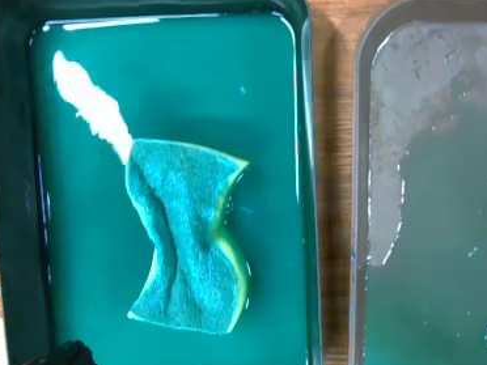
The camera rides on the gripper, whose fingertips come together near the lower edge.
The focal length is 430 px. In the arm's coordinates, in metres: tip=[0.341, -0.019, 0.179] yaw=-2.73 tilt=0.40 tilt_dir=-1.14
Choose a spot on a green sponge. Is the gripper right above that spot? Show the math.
Green sponge: pixel (191, 245)
Spot straight below the gripper: (307, 251)
Gap right in the image ≈ -0.069 m
Gap up in the image ≈ 0.005 m
Image right, in the arm's axes = (cos(yaw), sin(yaw)) = (cos(-2.73), sin(-2.73)) = (-0.916, -0.400)
Image up, in the arm's axes = (-sin(yaw), cos(yaw)) = (0.400, -0.916)
Move = gap right × image right + gap up × image up = -0.069 × (-0.916, -0.400) + 0.005 × (0.400, -0.916) = (0.065, 0.023) m
Goal = tip + move = (0.341, -0.019) + (0.065, 0.023) = (0.406, 0.004) m
Length of the move = √(0.065² + 0.023²) = 0.069 m
Lined up (within 0.02 m)? 0.069 ≥ 0.02, so no
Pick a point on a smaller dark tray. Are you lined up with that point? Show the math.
Smaller dark tray: pixel (12, 173)
Spot straight below the gripper: (307, 251)
Gap right in the image ≈ -0.179 m
Gap up in the image ≈ 0.047 m
Image right, in the arm's axes = (cos(yaw), sin(yaw)) = (cos(-2.73), sin(-2.73)) = (-0.916, -0.400)
Image up, in the arm's axes = (-sin(yaw), cos(yaw)) = (0.400, -0.916)
Move = gap right × image right + gap up × image up = -0.179 × (-0.916, -0.400) + 0.047 × (0.400, -0.916) = (0.183, 0.029) m
Goal = tip + move = (0.341, -0.019) + (0.183, 0.029) = (0.524, 0.010) m
Length of the move = √(0.183² + 0.029²) = 0.185 m
Lined up (within 0.02 m)? 0.185 ≥ 0.02, so no
